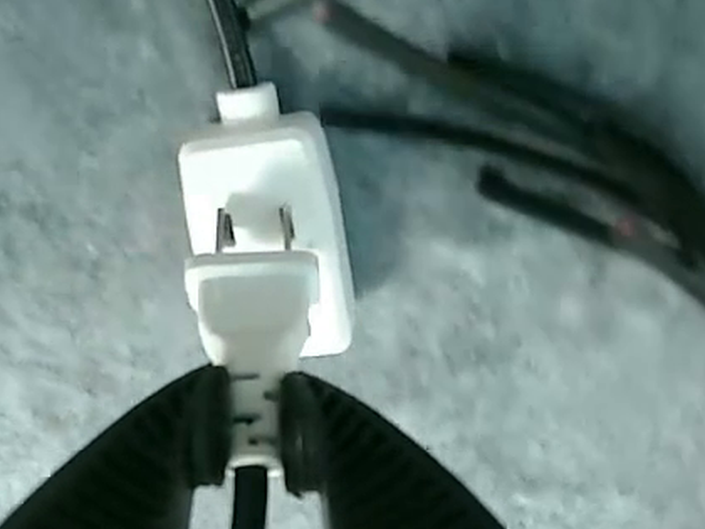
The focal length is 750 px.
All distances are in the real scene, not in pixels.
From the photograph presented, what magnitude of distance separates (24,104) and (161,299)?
0.054 m

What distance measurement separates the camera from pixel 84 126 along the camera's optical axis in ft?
0.523

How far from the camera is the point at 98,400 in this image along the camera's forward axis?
0.194m

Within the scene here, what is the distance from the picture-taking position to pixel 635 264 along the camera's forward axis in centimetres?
16.7

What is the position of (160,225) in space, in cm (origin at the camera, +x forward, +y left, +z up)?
(17.0, 4.4, 0.9)

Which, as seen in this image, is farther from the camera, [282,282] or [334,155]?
[334,155]

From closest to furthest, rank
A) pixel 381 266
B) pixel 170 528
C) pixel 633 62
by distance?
1. pixel 170 528
2. pixel 633 62
3. pixel 381 266

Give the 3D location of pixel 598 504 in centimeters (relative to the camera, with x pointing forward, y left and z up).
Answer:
(19.9, -6.2, -6.1)

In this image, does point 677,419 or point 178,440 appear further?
point 677,419

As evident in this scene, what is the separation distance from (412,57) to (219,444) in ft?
0.248

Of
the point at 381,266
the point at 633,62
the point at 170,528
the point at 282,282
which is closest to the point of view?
the point at 170,528

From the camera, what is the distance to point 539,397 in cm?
18.5

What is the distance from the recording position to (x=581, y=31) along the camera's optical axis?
14.5cm

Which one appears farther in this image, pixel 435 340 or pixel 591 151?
pixel 435 340

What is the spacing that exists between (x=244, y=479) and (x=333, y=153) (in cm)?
7.2

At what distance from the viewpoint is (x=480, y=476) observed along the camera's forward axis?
19.7cm

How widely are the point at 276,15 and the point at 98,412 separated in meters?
0.113

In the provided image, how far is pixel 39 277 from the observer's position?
0.584 ft

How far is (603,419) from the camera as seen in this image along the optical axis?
0.187 meters

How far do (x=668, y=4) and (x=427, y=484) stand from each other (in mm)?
101

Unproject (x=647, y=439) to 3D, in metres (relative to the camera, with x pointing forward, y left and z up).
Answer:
(0.189, -0.071, -0.042)

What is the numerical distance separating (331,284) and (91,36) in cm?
7.1

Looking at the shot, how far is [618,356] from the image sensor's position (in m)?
0.178
